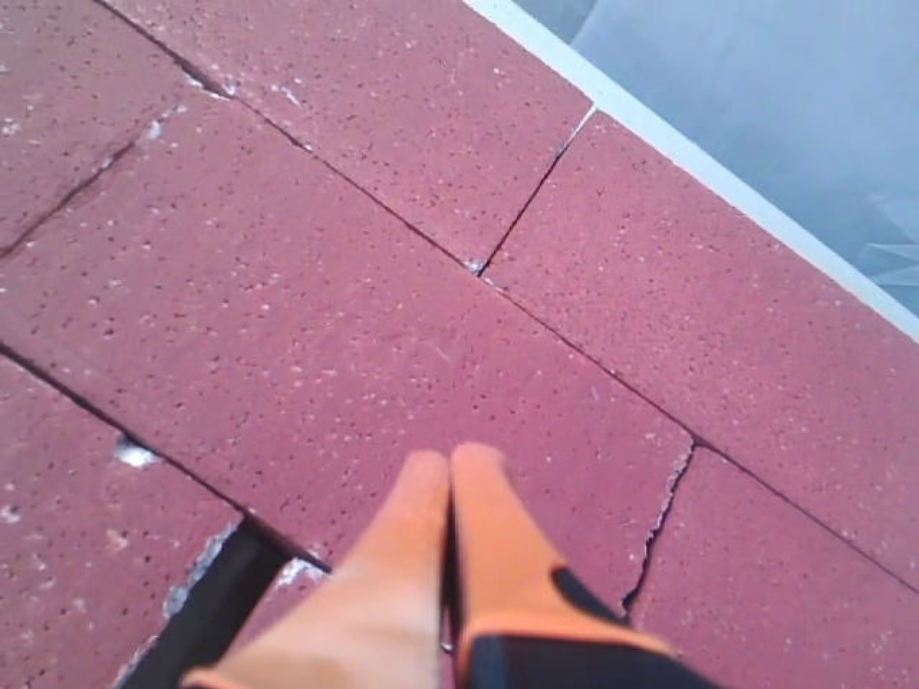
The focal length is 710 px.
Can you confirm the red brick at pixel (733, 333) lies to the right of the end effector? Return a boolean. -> true
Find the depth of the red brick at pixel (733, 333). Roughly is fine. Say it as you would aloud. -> thirty-one centimetres
